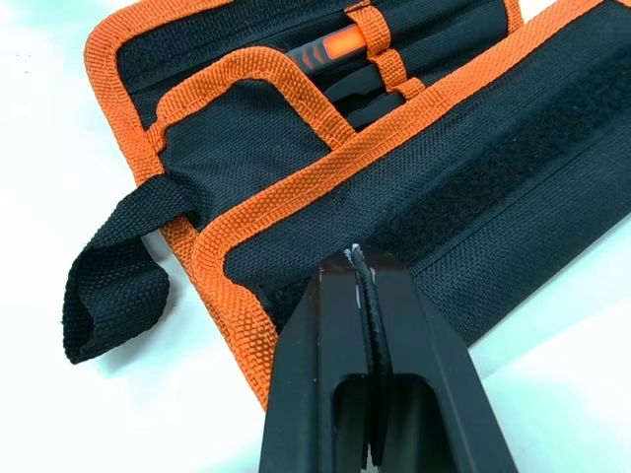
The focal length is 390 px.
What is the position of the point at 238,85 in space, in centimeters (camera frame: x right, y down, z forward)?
(-2.4, -4.6, 12.0)

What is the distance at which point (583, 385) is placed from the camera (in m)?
0.098

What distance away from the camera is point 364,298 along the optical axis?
0.073m

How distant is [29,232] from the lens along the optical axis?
11.0 centimetres

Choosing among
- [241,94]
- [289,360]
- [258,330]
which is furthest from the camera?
[241,94]

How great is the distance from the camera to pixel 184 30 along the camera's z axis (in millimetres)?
125

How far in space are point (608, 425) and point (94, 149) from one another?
163 millimetres

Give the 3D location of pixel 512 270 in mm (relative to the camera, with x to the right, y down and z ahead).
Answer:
(51, 10, 100)

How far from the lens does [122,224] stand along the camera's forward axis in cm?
10.1

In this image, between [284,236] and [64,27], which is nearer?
[284,236]

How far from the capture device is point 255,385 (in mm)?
86

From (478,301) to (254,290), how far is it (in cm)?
5.6

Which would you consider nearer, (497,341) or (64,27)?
(497,341)

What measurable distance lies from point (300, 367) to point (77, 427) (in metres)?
0.069

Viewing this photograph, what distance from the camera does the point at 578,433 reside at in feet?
0.307

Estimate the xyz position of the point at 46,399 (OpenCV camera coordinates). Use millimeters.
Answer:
(-67, 41, 94)

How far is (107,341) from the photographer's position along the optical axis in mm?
94

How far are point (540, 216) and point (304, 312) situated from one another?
0.073 metres

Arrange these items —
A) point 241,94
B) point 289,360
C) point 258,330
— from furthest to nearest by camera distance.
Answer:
point 241,94, point 258,330, point 289,360

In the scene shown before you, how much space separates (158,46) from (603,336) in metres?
0.159

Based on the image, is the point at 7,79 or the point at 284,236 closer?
the point at 284,236

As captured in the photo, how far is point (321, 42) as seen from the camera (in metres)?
0.123
